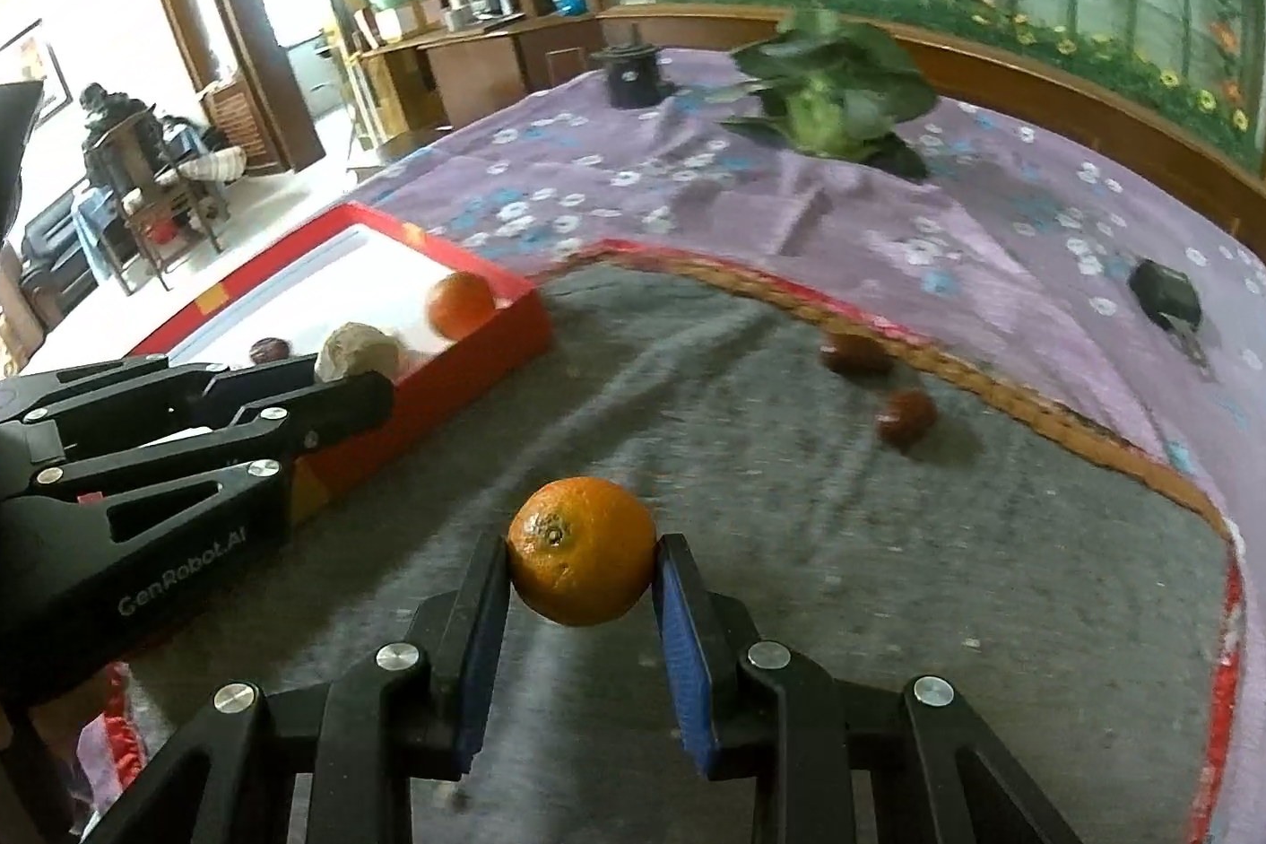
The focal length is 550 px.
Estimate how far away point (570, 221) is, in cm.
34.4
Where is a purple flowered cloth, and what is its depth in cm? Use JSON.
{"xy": [1006, 257], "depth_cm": 22.8}
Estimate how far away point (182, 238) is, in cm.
280.1
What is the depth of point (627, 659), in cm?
15.6
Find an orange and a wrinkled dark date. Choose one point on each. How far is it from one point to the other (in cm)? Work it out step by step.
Orange: at (583, 536), depth ≈ 11.0 cm
Wrinkled dark date: at (906, 415), depth ≈ 17.8 cm
Gap across the image ≈ 12.4 cm
Depth gap = 17.8 - 11.0 = 6.8 cm
Distance = √(gap across the image² + depth gap²) = √(12.4² + 6.8²) = 14.1 cm
